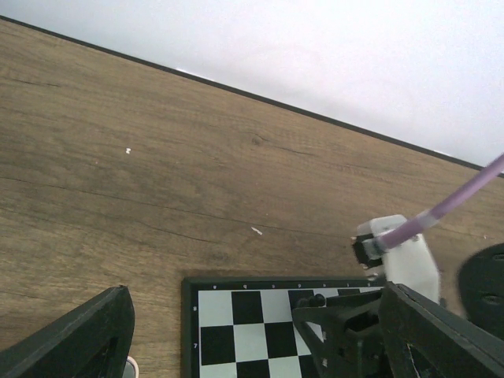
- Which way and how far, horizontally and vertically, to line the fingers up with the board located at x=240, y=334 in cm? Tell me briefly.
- Just 1.4 centimeters to the left and 17.2 centimeters down.
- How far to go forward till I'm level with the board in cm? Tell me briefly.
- 13.4 centimeters or so.
